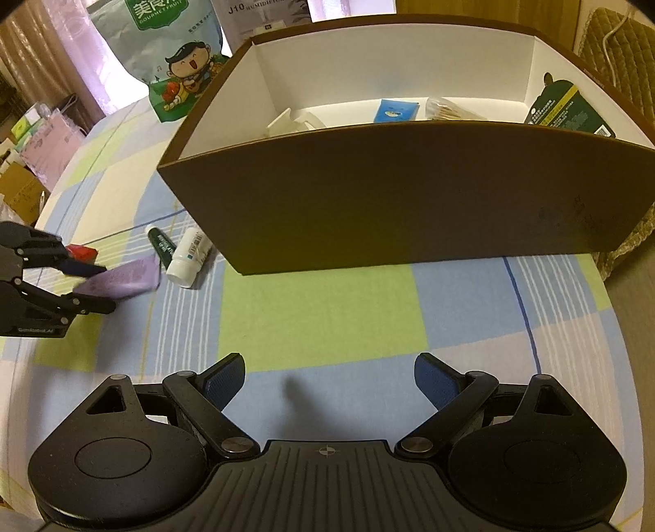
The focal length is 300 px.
<question>The surface at [156, 118] — depth (cm)?</question>
<answer>44.0</answer>
<question>What is the depth value of the surface at [358, 189] (cm)?</question>
<answer>15.2</answer>
<question>Ranking the surface at [353, 253] and the surface at [101, 135] by distance from the camera, which comes out farther?</question>
<answer>surface at [101, 135]</answer>
<question>I'd like to know the distance between the surface at [156, 118] and the surface at [101, 135]. Measure in cm.</question>
<answer>19.9</answer>
